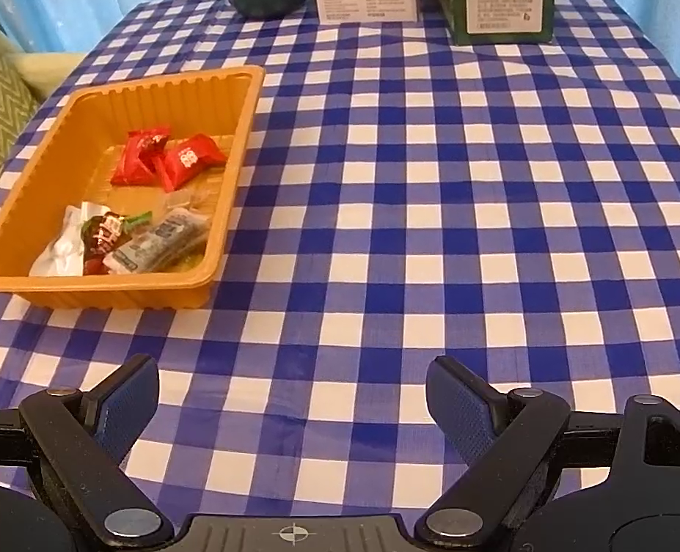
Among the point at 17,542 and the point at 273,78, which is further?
the point at 273,78

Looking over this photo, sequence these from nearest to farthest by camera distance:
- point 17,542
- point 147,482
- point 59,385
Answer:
point 17,542 → point 147,482 → point 59,385

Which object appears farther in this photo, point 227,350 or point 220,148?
point 220,148

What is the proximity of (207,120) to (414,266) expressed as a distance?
268 millimetres

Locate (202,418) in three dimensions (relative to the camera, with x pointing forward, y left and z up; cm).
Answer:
(34.5, 8.8, -9.5)

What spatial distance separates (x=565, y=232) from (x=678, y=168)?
159mm

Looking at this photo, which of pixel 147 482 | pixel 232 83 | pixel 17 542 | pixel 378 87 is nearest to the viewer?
pixel 17 542

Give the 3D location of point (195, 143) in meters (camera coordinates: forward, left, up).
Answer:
(0.494, 0.135, 0.124)

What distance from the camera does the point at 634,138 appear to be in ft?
1.56

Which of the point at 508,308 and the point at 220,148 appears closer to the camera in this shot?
the point at 508,308

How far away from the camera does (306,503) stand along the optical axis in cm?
30.4

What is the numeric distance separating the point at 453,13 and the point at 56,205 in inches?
18.94

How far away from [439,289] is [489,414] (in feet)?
0.99

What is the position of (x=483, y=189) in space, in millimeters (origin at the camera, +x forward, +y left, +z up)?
(452, -123, 72)

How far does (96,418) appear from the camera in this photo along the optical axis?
0.290 ft

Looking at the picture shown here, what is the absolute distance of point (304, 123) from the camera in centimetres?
53.7

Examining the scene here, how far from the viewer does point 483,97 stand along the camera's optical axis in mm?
534

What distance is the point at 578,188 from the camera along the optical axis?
0.44 meters

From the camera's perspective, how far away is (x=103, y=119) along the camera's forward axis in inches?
20.85

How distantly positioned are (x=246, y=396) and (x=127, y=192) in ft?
0.85

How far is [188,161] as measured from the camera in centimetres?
48.5

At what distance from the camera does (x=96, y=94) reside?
51.3cm

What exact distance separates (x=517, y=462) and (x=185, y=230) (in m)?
0.37
